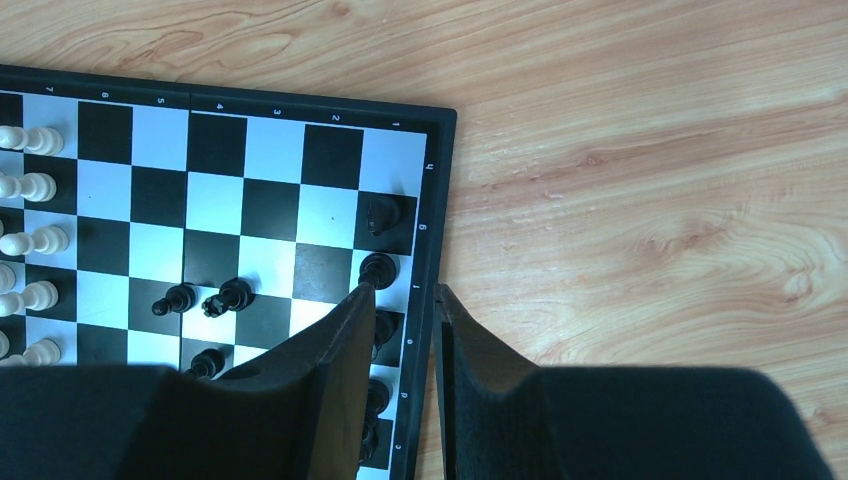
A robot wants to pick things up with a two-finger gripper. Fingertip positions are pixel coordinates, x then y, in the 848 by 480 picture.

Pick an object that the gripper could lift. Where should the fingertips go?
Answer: [[353, 226], [415, 200]]

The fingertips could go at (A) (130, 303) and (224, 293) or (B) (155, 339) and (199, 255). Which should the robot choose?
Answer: B

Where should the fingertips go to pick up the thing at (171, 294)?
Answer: [[166, 278], [189, 320]]

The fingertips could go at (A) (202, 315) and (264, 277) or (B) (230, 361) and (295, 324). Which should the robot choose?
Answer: A

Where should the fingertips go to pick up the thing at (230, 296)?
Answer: [[193, 301], [271, 298]]

